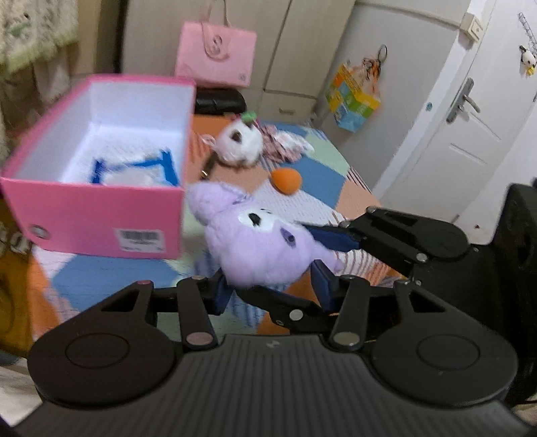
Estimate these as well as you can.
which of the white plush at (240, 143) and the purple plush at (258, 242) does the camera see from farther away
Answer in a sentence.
The farther one is the white plush.
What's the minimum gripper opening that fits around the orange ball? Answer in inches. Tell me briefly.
Approximately 2.0 inches.
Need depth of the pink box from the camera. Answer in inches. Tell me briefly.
7.4 inches or so.
